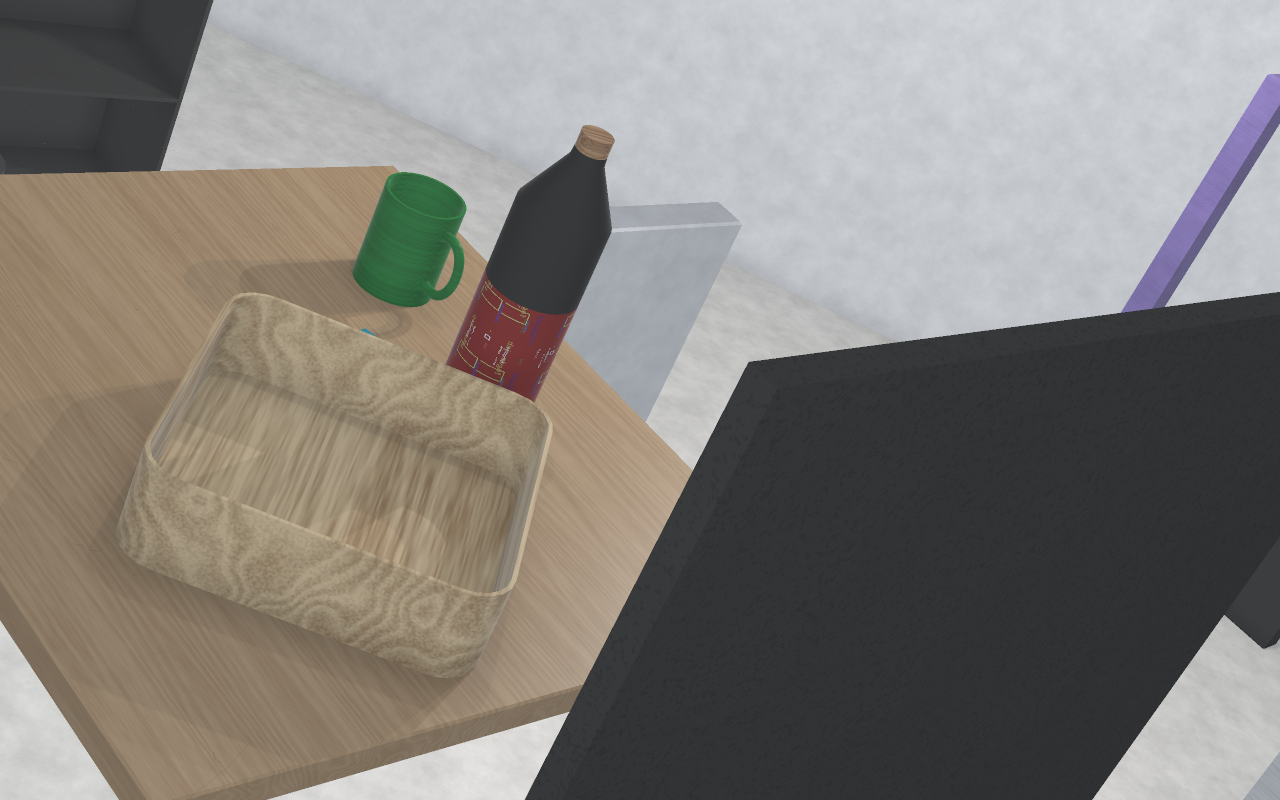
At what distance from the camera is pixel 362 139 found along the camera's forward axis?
4.326 metres

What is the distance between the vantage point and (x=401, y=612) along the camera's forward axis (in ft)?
4.922

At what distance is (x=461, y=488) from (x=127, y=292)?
1.155 feet

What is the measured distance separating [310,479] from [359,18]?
2.926 metres

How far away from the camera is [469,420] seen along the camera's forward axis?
5.765ft

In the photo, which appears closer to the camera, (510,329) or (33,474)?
(33,474)

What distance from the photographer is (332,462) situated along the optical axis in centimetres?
169.7

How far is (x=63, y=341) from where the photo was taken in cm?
169.2

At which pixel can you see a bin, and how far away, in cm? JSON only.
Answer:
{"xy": [344, 476], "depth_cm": 168.8}

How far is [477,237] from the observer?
416.8 centimetres

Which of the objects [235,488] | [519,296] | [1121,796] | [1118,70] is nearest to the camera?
[235,488]

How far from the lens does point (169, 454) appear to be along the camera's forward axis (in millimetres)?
1618

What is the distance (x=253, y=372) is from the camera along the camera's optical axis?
1.752 meters

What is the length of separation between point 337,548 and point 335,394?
12.02 inches

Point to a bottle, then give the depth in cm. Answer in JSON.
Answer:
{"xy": [538, 270], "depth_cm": 170.6}

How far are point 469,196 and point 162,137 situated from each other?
151.5cm

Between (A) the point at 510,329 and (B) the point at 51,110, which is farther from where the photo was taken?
(B) the point at 51,110

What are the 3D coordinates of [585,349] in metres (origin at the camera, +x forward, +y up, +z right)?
(3.092, 0.078, -0.084)

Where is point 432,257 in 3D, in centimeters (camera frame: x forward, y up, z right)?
(193.5, 13.8, -20.1)
